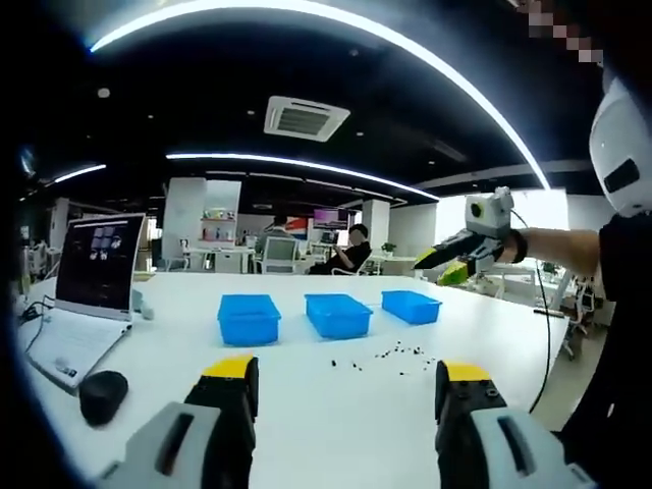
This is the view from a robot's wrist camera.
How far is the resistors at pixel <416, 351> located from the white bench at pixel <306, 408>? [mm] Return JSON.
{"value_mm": 243}
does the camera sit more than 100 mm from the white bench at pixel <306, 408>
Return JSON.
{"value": true}
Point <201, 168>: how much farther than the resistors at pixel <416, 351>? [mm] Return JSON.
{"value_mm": 3332}
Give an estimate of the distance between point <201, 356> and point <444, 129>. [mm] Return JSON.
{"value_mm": 3152}
